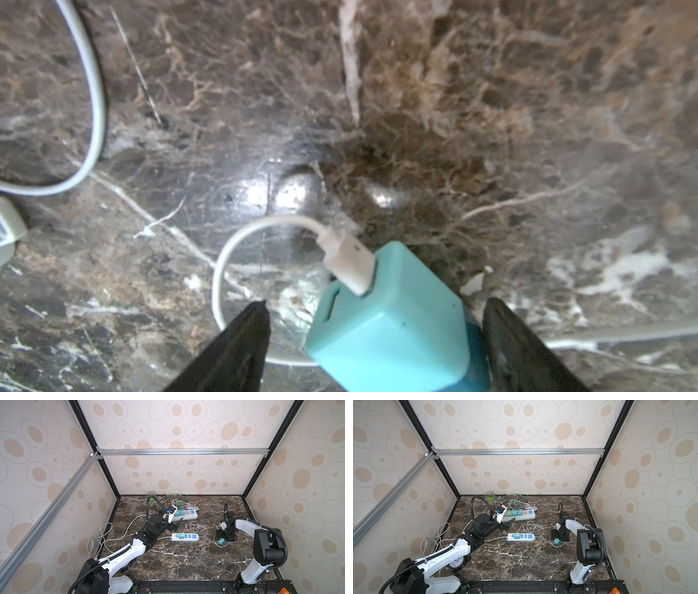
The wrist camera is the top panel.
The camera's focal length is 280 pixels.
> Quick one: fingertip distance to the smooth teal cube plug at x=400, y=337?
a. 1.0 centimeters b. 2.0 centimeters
b
